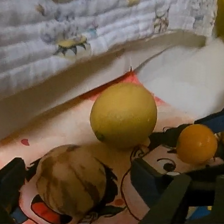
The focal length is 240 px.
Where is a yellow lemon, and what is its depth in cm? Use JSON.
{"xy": [123, 114], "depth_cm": 18.7}
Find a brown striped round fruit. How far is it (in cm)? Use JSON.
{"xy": [71, 179], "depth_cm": 14.3}
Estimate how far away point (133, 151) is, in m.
0.208
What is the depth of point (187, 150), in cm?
17.5
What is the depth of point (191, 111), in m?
0.243
